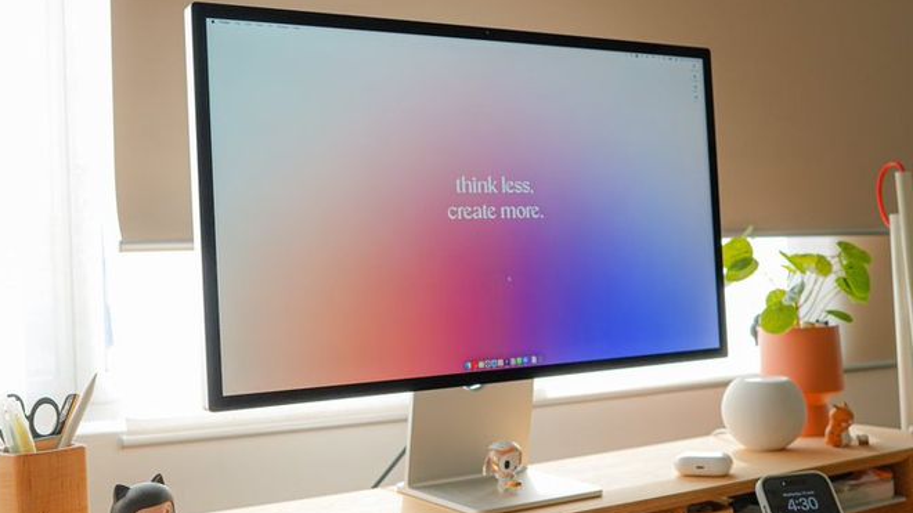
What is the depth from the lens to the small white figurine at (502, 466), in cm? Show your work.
Edge pixels: (504, 441), (504, 491)
Physical size across the line of sight ~ 5.3 cm
Size in pixels = 491 - 441 = 50 px
Focal length ~ 1030 px
Depth = focal length * physical size / size in pixels = 1030 * 5.3 / 50 = 109.2 cm
